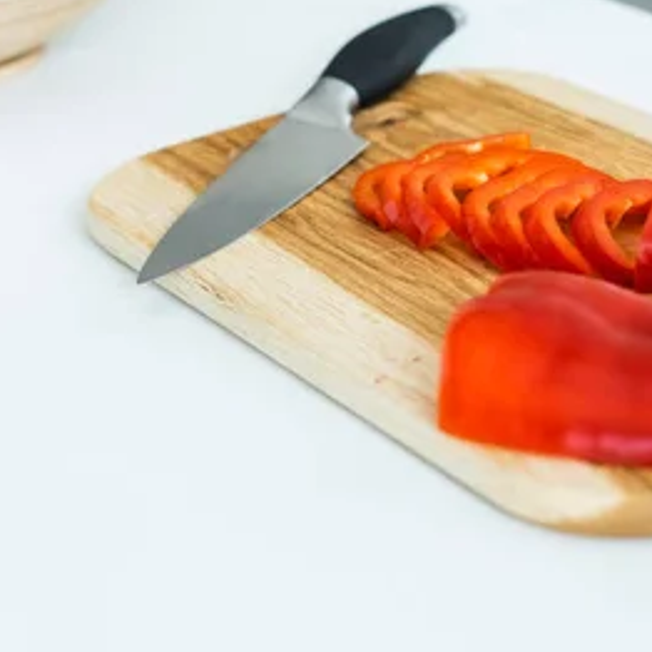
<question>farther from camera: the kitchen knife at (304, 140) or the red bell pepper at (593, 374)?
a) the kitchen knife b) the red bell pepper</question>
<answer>a)</answer>
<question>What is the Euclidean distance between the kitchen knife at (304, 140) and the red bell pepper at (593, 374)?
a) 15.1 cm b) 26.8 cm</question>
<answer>b)</answer>
